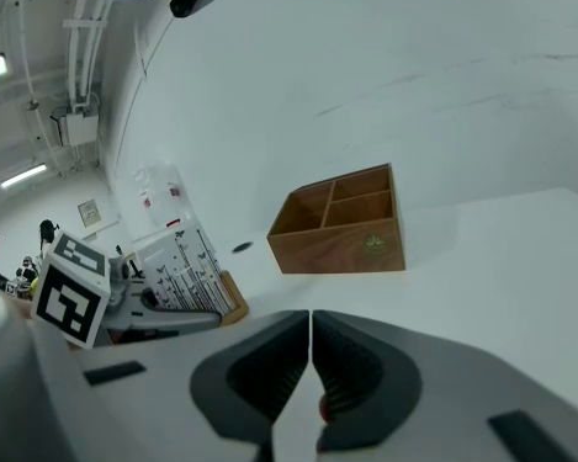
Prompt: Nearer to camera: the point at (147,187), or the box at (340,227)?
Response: the box at (340,227)

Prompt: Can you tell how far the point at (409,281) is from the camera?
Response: 19 centimetres

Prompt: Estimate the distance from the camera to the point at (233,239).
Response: 114 centimetres

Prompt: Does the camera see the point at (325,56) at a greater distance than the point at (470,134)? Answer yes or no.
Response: yes

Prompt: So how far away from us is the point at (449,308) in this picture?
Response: 13 centimetres

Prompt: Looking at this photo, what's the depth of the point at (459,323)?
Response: 12 centimetres

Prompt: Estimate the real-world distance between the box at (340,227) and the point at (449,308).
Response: 15 centimetres

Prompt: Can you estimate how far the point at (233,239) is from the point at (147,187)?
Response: 72 centimetres

